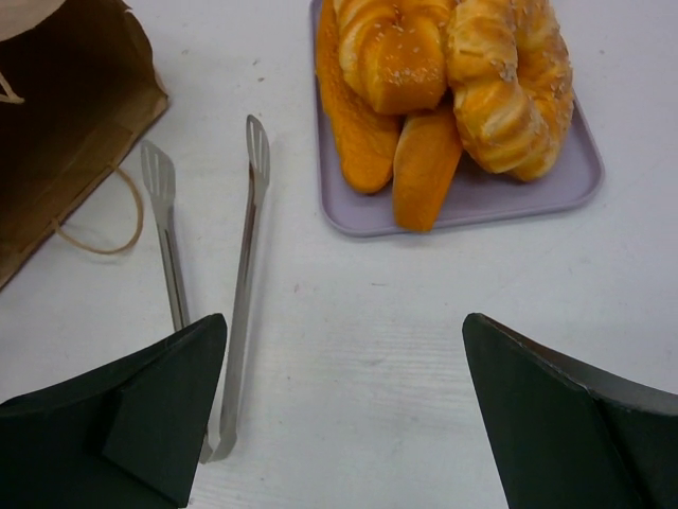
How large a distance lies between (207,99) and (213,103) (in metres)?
0.010

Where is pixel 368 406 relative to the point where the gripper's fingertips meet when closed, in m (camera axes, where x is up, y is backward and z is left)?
(-0.080, -0.132, -0.015)

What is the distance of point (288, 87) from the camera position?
0.410 meters

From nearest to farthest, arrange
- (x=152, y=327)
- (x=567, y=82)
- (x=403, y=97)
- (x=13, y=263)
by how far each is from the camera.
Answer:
(x=403, y=97) → (x=567, y=82) → (x=152, y=327) → (x=13, y=263)

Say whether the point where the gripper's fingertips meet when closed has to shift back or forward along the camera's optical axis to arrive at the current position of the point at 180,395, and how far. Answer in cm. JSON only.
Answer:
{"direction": "back", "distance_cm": 4.1}

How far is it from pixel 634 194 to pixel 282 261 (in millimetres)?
276

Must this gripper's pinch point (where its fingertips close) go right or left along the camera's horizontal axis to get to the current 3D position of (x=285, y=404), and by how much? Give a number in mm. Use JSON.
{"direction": "left", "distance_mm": 42}

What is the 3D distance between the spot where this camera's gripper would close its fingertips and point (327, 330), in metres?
0.162

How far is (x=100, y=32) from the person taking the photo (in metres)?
0.385

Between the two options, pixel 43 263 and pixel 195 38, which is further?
pixel 195 38

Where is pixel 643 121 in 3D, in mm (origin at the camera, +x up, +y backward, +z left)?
(115, -338, -243)

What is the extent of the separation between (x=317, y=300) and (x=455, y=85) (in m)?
0.177

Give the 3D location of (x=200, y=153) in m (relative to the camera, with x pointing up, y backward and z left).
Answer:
(0.102, -0.394, 0.139)

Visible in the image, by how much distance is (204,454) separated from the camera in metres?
0.284

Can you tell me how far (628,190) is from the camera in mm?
316

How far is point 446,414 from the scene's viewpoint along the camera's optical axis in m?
0.272

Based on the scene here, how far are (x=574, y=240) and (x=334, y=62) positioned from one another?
0.234m

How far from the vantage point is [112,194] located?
15.36 inches

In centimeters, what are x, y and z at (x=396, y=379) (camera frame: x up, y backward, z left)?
(-8.1, -28.6, -3.4)

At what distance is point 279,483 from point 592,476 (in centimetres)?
23.9

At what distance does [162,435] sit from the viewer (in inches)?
3.87

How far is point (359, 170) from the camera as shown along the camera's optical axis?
32.0 cm

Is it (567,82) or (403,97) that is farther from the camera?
(567,82)

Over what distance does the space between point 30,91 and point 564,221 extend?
0.550 m

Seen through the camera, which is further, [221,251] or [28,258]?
[28,258]

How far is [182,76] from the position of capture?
440mm

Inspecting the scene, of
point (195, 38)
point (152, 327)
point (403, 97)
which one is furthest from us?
point (195, 38)
